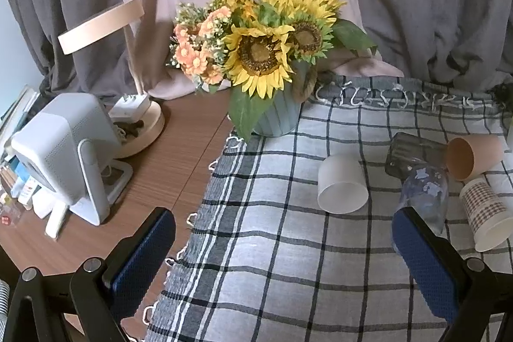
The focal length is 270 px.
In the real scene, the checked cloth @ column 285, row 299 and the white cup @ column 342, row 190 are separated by 6.1 inches, point to point.
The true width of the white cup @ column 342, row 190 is 2.4 inches.
